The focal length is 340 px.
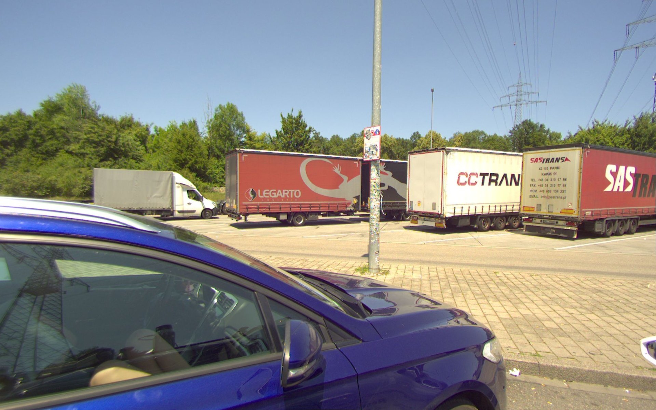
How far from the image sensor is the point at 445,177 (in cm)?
1589

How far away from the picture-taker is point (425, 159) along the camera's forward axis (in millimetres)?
16620

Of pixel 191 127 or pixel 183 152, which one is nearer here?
pixel 183 152

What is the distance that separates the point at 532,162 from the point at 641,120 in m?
31.2

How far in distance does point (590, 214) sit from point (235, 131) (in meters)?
36.4

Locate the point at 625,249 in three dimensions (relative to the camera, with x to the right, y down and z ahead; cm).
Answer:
(1038, 142, 1184)

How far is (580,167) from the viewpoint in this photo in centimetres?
1428

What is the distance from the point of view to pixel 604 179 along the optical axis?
15.5m

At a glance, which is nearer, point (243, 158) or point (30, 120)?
point (243, 158)

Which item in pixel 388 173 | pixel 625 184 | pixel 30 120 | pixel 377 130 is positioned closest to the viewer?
pixel 377 130

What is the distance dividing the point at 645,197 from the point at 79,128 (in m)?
54.3

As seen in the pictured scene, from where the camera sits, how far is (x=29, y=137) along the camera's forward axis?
38031 mm

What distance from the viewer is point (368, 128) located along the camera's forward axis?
653 centimetres

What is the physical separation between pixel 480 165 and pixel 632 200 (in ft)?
25.8

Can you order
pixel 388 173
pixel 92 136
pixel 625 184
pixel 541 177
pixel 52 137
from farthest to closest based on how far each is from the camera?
pixel 52 137
pixel 92 136
pixel 388 173
pixel 625 184
pixel 541 177

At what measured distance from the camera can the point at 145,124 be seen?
44.4 meters

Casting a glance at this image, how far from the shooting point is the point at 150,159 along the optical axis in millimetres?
38816

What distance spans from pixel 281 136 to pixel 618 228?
35.3 metres

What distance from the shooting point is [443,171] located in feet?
52.0

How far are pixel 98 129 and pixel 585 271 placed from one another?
1679 inches

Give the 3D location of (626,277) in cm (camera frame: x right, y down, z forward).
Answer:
(557, 127, 633)

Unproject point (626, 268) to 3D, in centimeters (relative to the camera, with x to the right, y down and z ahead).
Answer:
(693, 138, 788)

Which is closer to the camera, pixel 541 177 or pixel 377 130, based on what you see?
pixel 377 130
